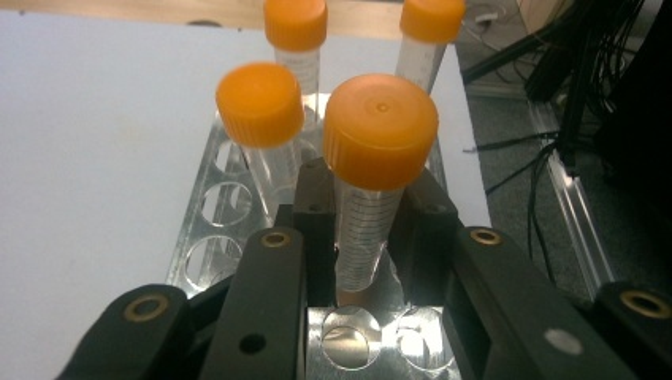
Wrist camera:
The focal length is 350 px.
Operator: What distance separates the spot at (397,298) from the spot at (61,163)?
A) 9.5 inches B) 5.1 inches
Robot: A
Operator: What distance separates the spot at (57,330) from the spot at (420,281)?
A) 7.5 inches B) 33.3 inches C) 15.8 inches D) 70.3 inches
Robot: A
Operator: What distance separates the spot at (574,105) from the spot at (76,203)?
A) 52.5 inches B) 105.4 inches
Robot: A
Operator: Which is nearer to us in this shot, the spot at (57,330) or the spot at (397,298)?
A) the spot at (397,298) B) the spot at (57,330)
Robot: A
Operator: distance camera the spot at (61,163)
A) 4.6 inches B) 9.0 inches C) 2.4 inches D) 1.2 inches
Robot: B
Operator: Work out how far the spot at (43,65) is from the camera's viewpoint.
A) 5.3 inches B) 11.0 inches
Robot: B
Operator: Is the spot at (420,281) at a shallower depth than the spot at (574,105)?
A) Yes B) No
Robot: A
